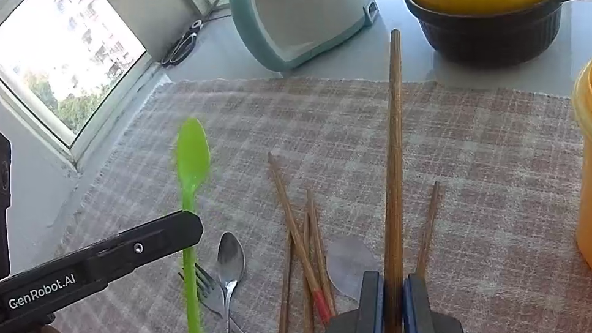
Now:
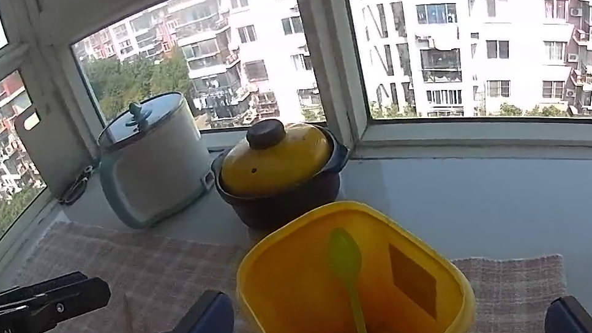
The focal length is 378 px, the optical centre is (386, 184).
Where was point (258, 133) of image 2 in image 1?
out of view
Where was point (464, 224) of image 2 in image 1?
out of view
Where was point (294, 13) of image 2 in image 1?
out of view
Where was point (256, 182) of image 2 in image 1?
out of view
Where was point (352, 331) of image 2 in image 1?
out of view
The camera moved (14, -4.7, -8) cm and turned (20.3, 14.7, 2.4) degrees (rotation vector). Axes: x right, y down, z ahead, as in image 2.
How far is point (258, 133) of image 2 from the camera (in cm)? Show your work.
Match in image 1: out of view, so can't triangulate
Depth by eye ≈ 43.3 cm
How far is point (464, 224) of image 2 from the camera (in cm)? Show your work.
Match in image 1: out of view, so can't triangulate
Depth by eye ≈ 43.6 cm
